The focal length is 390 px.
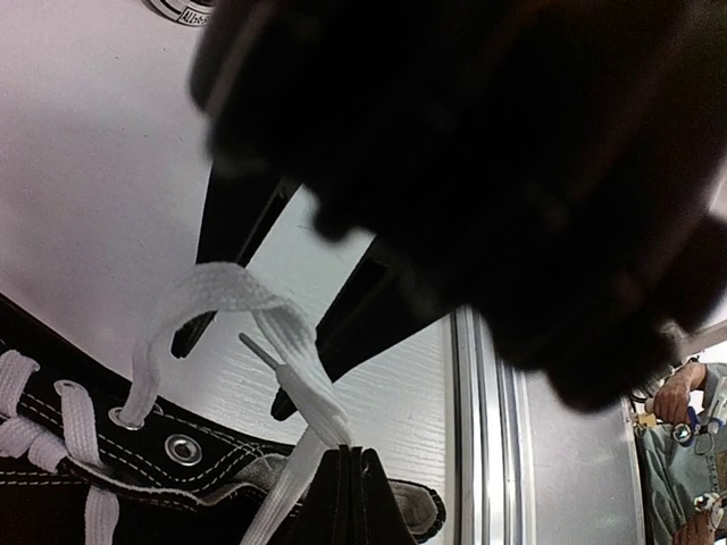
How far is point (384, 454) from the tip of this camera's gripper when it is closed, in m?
0.122

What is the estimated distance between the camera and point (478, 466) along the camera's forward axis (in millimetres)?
234

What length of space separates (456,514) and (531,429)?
124 millimetres

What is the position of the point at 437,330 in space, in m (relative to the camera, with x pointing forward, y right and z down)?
(0.288, 0.064, 0.050)

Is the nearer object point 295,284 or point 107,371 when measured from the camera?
point 107,371

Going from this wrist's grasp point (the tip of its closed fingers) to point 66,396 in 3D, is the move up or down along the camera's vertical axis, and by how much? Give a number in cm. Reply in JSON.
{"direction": "up", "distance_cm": 1.9}

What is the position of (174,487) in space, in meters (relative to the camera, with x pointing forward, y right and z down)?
(0.075, -0.043, 0.053)

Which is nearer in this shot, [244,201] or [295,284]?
[244,201]

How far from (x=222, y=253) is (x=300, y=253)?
0.136m

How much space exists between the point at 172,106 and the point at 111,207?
0.289 feet

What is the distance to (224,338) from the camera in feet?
0.567

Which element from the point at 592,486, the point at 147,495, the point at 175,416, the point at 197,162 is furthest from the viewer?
the point at 592,486

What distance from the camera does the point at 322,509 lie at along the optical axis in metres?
0.064

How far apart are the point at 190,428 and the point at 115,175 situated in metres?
0.140

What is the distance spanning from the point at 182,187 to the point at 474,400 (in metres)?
0.240

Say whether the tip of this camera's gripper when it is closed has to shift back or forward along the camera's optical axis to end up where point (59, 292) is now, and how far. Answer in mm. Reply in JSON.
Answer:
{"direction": "forward", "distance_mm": 34}

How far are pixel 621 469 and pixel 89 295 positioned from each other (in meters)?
0.673

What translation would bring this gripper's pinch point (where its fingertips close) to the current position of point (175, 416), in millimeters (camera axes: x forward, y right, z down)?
(5, -52, -8)

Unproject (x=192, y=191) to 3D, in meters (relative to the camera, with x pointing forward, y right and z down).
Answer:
(0.196, -0.088, -0.041)

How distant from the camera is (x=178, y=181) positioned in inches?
7.62

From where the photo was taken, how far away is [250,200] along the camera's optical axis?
0.293ft

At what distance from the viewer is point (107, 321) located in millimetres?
138

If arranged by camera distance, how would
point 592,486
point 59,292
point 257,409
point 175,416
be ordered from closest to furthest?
point 175,416 < point 59,292 < point 257,409 < point 592,486

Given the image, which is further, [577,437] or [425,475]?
[577,437]

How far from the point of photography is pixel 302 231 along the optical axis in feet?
0.787

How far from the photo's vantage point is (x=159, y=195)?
18.1 cm

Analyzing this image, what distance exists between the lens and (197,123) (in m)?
0.220
